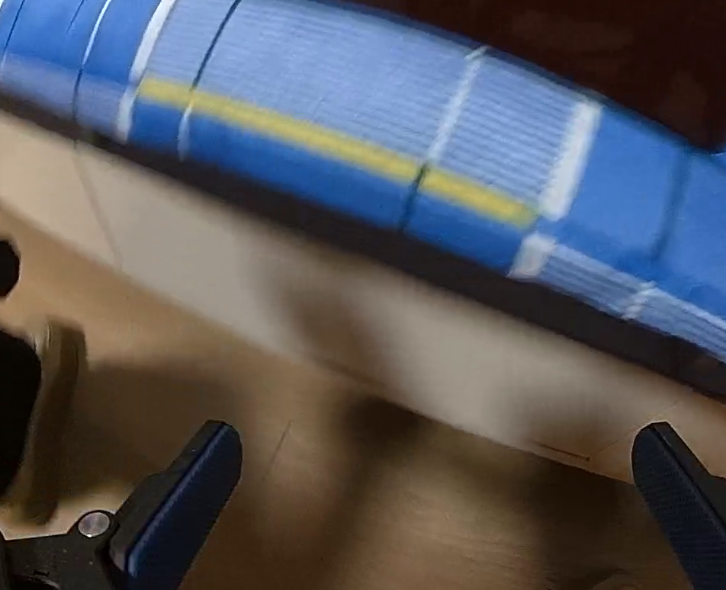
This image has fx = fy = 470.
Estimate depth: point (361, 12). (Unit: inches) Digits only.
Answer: 5.9
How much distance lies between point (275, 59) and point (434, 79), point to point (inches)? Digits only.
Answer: 2.4
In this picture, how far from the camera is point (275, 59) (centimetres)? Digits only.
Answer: 15.9
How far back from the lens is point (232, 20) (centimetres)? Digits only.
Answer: 16.0
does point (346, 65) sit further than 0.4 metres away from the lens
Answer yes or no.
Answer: no
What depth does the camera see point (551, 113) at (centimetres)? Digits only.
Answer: 14.3
